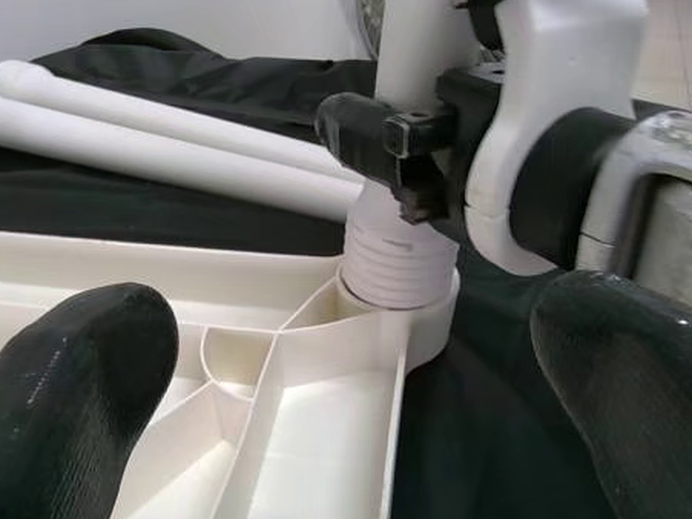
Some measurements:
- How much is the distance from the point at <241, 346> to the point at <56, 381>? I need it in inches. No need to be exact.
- roughly 7 inches
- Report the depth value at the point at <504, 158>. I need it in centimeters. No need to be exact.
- roughly 18 centimeters
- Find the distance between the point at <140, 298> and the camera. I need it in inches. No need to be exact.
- roughly 4 inches
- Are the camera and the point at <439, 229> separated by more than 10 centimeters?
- yes
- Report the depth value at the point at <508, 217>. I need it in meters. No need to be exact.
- roughly 0.19 meters
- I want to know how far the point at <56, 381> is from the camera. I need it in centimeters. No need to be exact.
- roughly 6 centimeters
